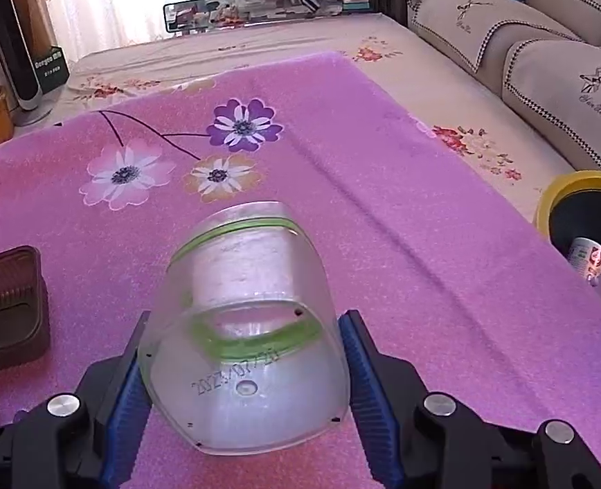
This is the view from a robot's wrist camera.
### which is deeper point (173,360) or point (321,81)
Point (321,81) is more distant.

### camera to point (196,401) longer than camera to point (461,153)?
No

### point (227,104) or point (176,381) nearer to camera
It looks like point (176,381) is nearer.

